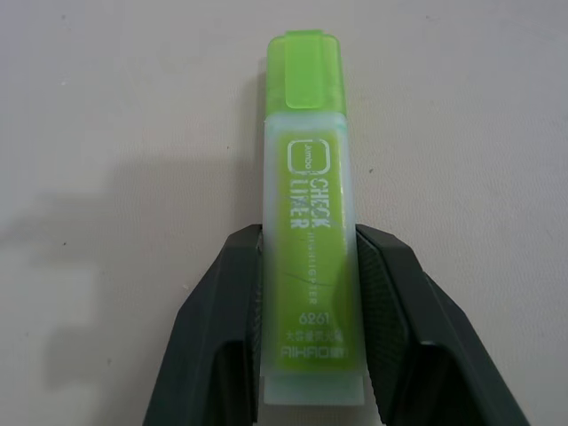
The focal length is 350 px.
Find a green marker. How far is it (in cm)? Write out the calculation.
Location: (310, 232)
Edge pixels: (263, 217), (353, 217)
Size in pixels = 353 - 263 = 90 px
Actual size ≈ 2.4 cm
Depth = focal length * actual size / size in pixels = 350 * 2.4 / 90 = 9.3 cm
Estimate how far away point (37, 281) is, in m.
0.107
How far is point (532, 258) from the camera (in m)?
0.103
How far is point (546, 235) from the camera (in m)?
0.105
